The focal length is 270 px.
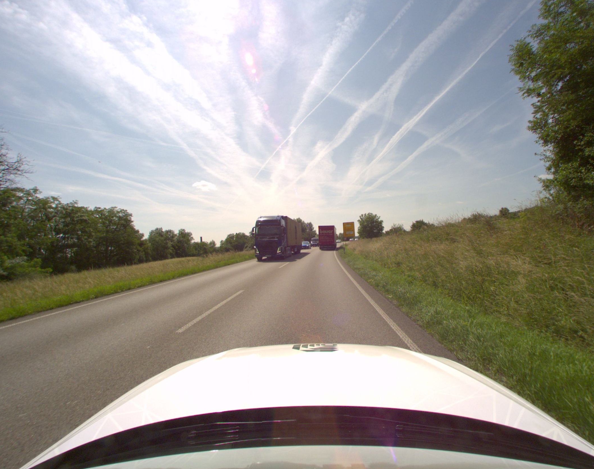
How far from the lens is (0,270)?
29975mm

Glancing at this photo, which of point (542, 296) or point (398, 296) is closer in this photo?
point (542, 296)

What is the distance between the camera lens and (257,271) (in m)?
14.6

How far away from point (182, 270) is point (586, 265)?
14972mm

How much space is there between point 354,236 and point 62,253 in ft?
197

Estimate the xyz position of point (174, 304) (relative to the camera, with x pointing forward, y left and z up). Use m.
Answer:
(7.10, 3.09, -1.77)

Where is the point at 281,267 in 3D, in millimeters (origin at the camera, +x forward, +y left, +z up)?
(16717, 881, -1975)

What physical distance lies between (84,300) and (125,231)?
74894mm

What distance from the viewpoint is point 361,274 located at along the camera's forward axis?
11.7 m

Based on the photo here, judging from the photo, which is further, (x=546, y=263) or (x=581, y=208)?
(x=581, y=208)

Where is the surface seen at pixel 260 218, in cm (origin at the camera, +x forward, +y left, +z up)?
(2516, 318, 137)

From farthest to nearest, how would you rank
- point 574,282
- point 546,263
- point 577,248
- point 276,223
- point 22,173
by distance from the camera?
point 22,173 > point 276,223 > point 546,263 > point 577,248 > point 574,282

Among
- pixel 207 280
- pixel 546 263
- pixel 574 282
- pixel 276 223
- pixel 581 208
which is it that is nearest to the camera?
pixel 574 282

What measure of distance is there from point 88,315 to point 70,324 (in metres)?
0.72

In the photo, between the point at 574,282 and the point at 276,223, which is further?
the point at 276,223

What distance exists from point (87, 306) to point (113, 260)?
80.7 m

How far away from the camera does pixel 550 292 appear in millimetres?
4446

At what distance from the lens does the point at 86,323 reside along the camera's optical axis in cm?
559

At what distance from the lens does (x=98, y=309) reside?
23.0 ft

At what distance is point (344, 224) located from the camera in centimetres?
6125

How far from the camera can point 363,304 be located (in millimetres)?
6401

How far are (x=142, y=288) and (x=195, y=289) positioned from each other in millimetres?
2488

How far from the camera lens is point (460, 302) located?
644 centimetres
